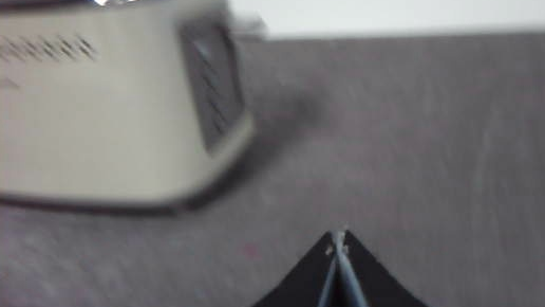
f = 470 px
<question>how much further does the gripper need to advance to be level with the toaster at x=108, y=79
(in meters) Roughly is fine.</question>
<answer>Something like 0.20 m.</answer>
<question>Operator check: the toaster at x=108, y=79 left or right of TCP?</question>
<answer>Left.</answer>
